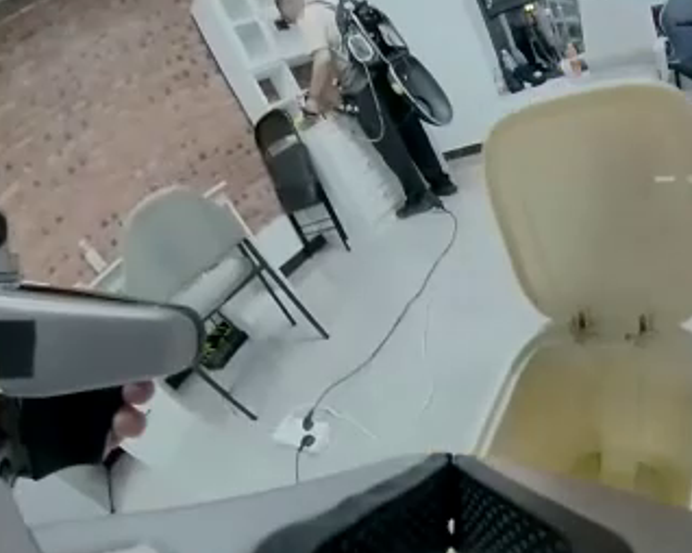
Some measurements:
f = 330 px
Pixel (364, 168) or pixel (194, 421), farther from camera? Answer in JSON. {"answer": "pixel (364, 168)"}
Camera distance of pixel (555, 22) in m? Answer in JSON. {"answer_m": 1.70}
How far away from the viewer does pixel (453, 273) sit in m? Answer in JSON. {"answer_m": 1.24}
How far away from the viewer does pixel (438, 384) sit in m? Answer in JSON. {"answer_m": 0.85}
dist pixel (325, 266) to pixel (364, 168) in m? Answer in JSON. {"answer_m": 0.65}
